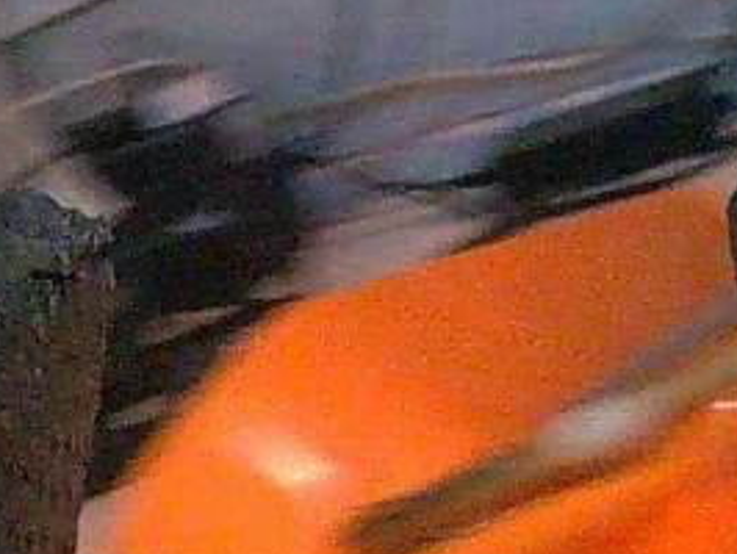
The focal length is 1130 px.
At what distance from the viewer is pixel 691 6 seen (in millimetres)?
564

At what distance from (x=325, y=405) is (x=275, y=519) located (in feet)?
0.151

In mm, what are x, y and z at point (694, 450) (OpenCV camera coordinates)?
(67, 35, 238)

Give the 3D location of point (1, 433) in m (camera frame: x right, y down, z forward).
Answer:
(-0.025, 0.011, 0.078)

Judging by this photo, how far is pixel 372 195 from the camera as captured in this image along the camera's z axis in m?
0.680

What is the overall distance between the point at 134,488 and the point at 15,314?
9.21 inches

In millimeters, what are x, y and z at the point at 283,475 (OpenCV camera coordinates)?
(-25, 58, 341)

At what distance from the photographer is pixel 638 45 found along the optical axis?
0.586 m

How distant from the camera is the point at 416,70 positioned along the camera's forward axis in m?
0.654

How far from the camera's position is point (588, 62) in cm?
60.0

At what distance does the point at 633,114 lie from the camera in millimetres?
561

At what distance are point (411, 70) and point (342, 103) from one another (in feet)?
0.171

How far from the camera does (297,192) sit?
68.2 cm

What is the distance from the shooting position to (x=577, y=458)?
25.1cm

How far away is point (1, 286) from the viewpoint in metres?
0.082

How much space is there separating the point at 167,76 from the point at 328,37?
12.5 cm
